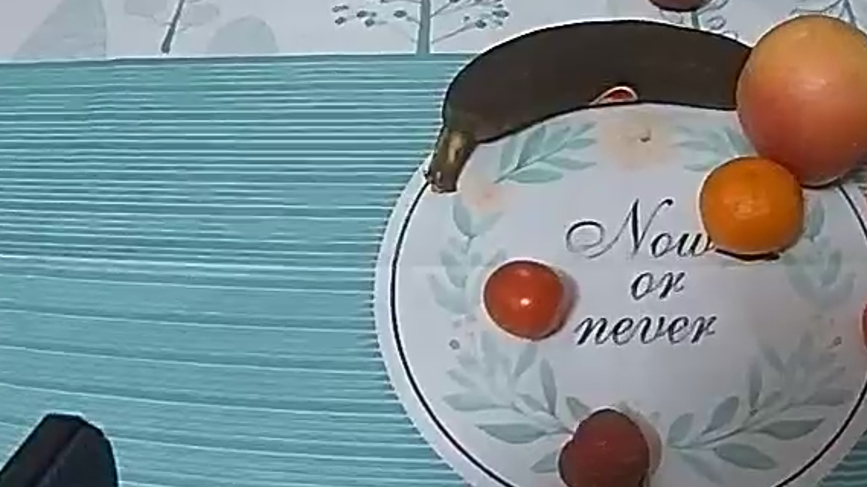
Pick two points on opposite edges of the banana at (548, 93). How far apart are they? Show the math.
Real size: about 13.0 cm
Endpoints: (440, 125), (736, 40)
Size in pixels = sqrt((736 - 440)^2 + (125 - 40)^2) = 308 px
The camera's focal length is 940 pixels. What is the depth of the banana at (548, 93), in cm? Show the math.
Depth = focal length * real size / size in pixels = 940 * 13.0 / 308 = 39.7 cm
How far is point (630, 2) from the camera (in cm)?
44.2
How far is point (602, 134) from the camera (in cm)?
39.6
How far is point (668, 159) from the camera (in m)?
0.388
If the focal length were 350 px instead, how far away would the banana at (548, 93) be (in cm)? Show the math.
Depth = focal length * real size / size in pixels = 350 * 13.0 / 308 = 14.8 cm
